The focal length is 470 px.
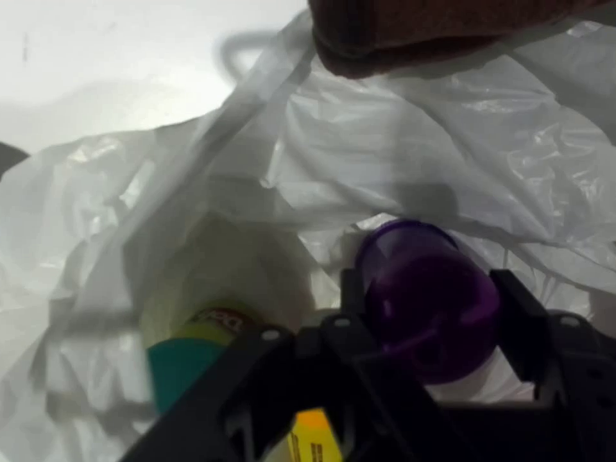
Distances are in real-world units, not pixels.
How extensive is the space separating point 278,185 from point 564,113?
11.6 centimetres

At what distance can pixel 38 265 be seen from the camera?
6.35 inches

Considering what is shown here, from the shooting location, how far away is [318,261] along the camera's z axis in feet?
0.648

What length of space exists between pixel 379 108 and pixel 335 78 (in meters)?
0.021

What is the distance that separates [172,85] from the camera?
0.188 metres

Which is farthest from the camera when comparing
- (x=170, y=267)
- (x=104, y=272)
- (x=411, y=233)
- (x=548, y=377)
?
(x=170, y=267)

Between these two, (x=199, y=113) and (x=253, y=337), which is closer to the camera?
(x=253, y=337)

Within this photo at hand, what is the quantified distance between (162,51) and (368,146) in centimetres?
8.7

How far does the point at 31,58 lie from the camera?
19.0 centimetres

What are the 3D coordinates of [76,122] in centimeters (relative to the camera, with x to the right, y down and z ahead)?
(-9.2, -4.3, 19.5)

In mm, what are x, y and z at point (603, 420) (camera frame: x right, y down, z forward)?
(52, 33, 78)

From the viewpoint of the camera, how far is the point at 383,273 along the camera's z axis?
14.7 centimetres

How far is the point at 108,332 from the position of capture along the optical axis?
0.122 metres

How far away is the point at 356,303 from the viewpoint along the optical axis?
5.41 inches

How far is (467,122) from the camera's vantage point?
18.2 centimetres

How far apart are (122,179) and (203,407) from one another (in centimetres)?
7.8

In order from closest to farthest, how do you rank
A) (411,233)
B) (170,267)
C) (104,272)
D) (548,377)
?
(548,377)
(104,272)
(411,233)
(170,267)

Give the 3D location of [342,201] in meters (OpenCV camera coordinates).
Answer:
(0.014, -0.012, 0.182)

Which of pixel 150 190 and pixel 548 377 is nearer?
pixel 548 377

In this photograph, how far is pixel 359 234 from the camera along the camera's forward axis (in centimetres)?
19.2

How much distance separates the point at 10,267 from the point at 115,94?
0.246 feet

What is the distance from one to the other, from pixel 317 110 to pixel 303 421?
0.386ft

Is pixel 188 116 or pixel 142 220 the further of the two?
pixel 188 116
